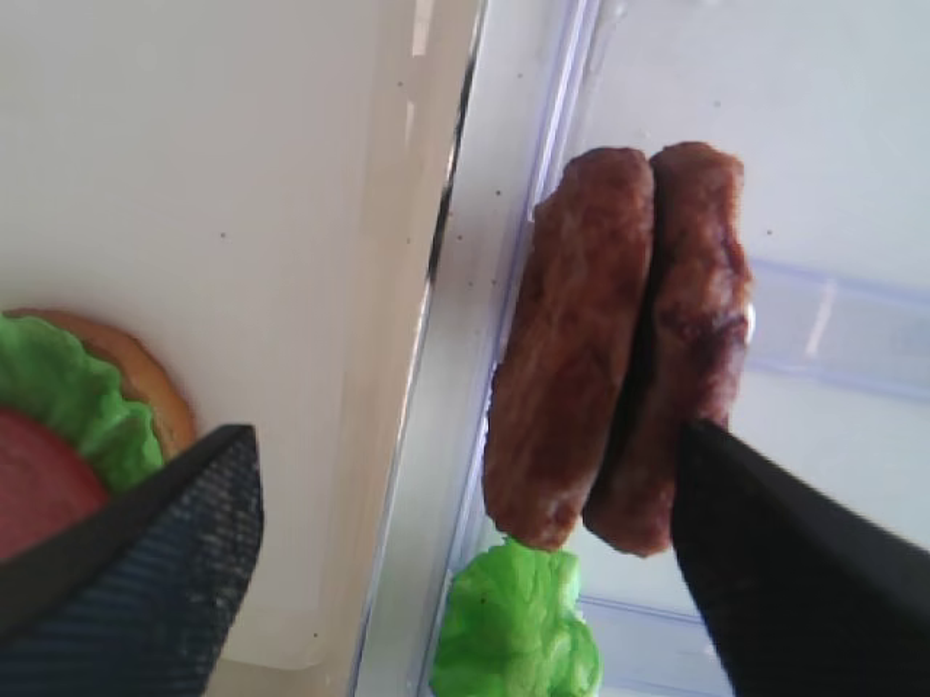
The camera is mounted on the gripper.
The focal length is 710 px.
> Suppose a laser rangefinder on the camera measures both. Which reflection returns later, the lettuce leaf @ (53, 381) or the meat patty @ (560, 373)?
the lettuce leaf
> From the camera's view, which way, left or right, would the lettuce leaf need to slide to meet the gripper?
right
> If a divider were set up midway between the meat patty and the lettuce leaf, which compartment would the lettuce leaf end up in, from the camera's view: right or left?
left
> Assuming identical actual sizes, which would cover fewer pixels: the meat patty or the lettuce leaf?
the lettuce leaf
